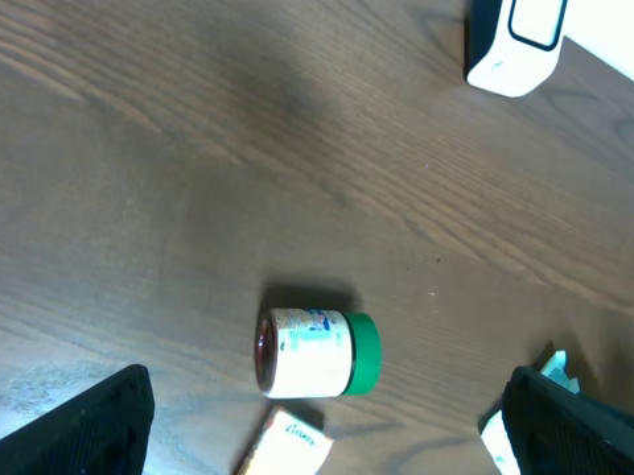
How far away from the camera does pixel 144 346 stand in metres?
0.328

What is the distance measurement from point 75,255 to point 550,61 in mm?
498

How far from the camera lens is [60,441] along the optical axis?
67mm

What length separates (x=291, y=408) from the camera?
1.192ft

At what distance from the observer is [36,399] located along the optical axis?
0.978ft

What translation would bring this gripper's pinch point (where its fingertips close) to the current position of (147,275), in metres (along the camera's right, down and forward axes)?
(-0.133, -0.005, 0.241)

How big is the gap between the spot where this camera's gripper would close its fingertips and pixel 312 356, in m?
0.218

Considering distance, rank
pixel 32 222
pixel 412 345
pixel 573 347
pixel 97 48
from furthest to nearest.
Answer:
pixel 573 347
pixel 412 345
pixel 97 48
pixel 32 222

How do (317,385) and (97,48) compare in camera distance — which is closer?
(317,385)

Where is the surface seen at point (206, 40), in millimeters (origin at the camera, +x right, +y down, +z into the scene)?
(-98, -175, 381)

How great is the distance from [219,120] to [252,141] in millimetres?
33

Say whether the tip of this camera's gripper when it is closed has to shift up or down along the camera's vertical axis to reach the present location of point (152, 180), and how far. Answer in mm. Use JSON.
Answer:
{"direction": "up", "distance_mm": 80}

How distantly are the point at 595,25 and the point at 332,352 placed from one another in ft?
1.828

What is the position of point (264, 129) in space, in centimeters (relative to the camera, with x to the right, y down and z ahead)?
(-4.7, -9.8, 39.0)

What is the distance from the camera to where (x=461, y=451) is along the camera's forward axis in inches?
16.52

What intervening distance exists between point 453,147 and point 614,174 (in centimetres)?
27.2

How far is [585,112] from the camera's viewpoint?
56.5 cm

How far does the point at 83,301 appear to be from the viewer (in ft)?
1.042

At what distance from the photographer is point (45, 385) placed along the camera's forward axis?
0.301 m

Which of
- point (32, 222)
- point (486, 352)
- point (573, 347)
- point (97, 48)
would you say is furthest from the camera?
point (573, 347)

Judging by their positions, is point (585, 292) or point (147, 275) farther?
point (585, 292)

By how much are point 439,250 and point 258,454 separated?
0.258m

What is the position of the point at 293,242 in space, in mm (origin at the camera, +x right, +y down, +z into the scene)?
(-21, 4, 386)

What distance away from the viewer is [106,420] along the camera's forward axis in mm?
80

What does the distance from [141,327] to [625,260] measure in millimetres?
586

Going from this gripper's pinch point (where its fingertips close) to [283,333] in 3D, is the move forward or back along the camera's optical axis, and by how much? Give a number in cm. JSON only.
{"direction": "forward", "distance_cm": 21.0}
